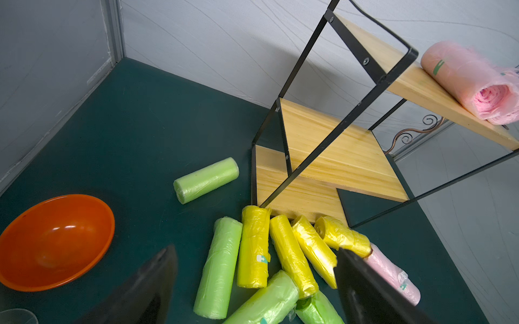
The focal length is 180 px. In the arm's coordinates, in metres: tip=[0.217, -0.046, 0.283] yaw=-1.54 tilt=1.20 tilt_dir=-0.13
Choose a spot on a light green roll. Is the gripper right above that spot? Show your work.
Light green roll: at (213, 295)
Spot straight below the gripper: (194, 299)
Gap right in the image ≈ 0.024 m
Gap up in the image ≈ 0.004 m
Image right, in the arm's axes = (cos(yaw), sin(yaw)) = (cos(-1.54), sin(-1.54)) = (0.031, -1.000)
Image up, in the arm's axes = (-sin(yaw), cos(yaw)) = (1.000, 0.031)
Move = gap right · image right + gap up · image up = 0.024 · (0.031, -1.000) + 0.004 · (1.000, 0.031) = (0.005, -0.024) m
New position = tip + move = (0.217, -0.046) + (0.005, -0.024) = (0.222, -0.070) m
Length of the move = √(0.005² + (-0.024)²) = 0.025 m
Lined up (within 0.02 m)? 0.025 ≥ 0.02, so no
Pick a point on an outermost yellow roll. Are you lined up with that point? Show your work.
Outermost yellow roll: at (255, 257)
Spot straight below the gripper: (194, 299)
Gap right in the image ≈ 0.088 m
Gap up in the image ≈ 0.057 m
Image right, in the arm's axes = (cos(yaw), sin(yaw)) = (cos(-1.54), sin(-1.54)) = (0.031, -1.000)
Image up, in the arm's axes = (-sin(yaw), cos(yaw)) = (1.000, 0.031)
Move = gap right · image right + gap up · image up = 0.088 · (0.031, -1.000) + 0.057 · (1.000, 0.031) = (0.060, -0.086) m
New position = tip + move = (0.217, -0.046) + (0.060, -0.086) = (0.277, -0.132) m
Length of the move = √(0.060² + (-0.086)²) = 0.105 m
Lined up (within 0.02 m)? 0.105 ≥ 0.02, so no
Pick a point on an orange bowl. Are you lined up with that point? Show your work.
Orange bowl: at (56, 240)
Spot straight below the gripper: (194, 299)
Gap right in the image ≈ -0.204 m
Gap up in the image ≈ 0.059 m
Image right, in the arm's axes = (cos(yaw), sin(yaw)) = (cos(-1.54), sin(-1.54)) = (0.031, -1.000)
Image up, in the arm's axes = (-sin(yaw), cos(yaw)) = (1.000, 0.031)
Move = gap right · image right + gap up · image up = -0.204 · (0.031, -1.000) + 0.059 · (1.000, 0.031) = (0.053, 0.206) m
New position = tip + move = (0.217, -0.046) + (0.053, 0.206) = (0.270, 0.160) m
Length of the move = √(0.053² + 0.206²) = 0.213 m
Lined up (within 0.02 m)? 0.213 ≥ 0.02, so no
